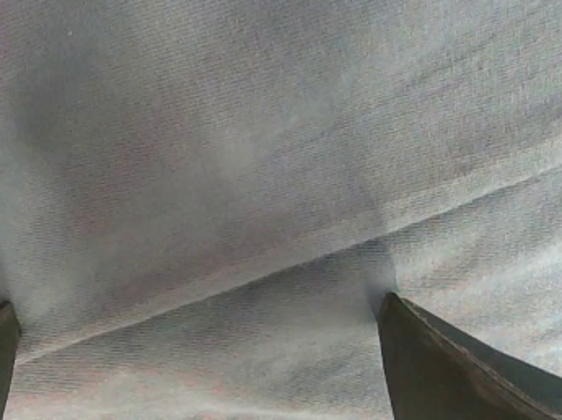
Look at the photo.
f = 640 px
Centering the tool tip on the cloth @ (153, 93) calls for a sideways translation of 8 millimeters left.
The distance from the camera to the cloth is 128 millimeters.
